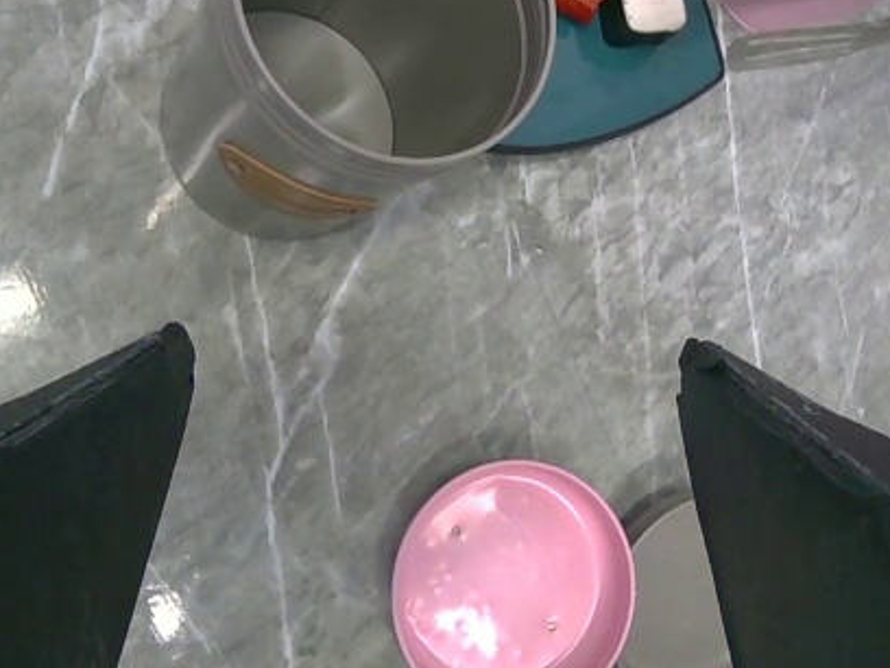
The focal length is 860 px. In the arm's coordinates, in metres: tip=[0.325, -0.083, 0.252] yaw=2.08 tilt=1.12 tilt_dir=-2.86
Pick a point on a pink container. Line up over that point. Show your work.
Pink container: at (515, 564)
Spot straight below the gripper: (214, 390)
Gap right in the image ≈ 0.142 m
Gap up in the image ≈ -0.077 m
Image right, in the arm's axes = (cos(yaw), sin(yaw)) = (cos(2.08), sin(2.08)) = (-0.487, 0.873)
Image up, in the arm's axes = (-sin(yaw), cos(yaw)) = (-0.873, -0.487)
Move = gap right * image right + gap up * image up = 0.142 * (-0.487, 0.873) + (-0.077) * (-0.873, -0.487) = (-0.002, 0.161) m
Goal = tip + move = (0.325, -0.083) + (-0.002, 0.161) = (0.323, 0.078) m
Length of the move = sqrt((-0.002)^2 + 0.161^2) = 0.161 m
Lined up before the move (within 0.02 m)? 0.161 >= 0.02, so no
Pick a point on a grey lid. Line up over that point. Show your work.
Grey lid: at (675, 658)
Spot straight below the gripper: (214, 390)
Gap right in the image ≈ 0.242 m
Gap up in the image ≈ -0.131 m
Image right, in the arm's axes = (cos(yaw), sin(yaw)) = (cos(2.08), sin(2.08)) = (-0.487, 0.873)
Image up, in the arm's axes = (-sin(yaw), cos(yaw)) = (-0.873, -0.487)
Move = gap right * image right + gap up * image up = 0.242 * (-0.487, 0.873) + (-0.131) * (-0.873, -0.487) = (-0.003, 0.275) m
Goal = tip + move = (0.325, -0.083) + (-0.003, 0.275) = (0.322, 0.192) m
Length of the move = sqrt((-0.003)^2 + 0.275^2) = 0.275 m
Lined up before the move (within 0.02 m)? 0.275 >= 0.02, so no
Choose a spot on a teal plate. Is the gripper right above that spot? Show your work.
Teal plate: at (607, 90)
Spot straight below the gripper: (214, 390)
Gap right in the image ≈ 0.188 m
Gap up in the image ≈ 0.161 m
Image right, in the arm's axes = (cos(yaw), sin(yaw)) = (cos(2.08), sin(2.08)) = (-0.487, 0.873)
Image up, in the arm's axes = (-sin(yaw), cos(yaw)) = (-0.873, -0.487)
Move = gap right * image right + gap up * image up = 0.188 * (-0.487, 0.873) + 0.161 * (-0.873, -0.487) = (-0.232, 0.086) m
Goal = tip + move = (0.325, -0.083) + (-0.232, 0.086) = (0.093, 0.003) m
Length of the move = sqrt((-0.232)^2 + 0.086^2) = 0.247 m
Lined up (within 0.02 m)? 0.247 >= 0.02, so no
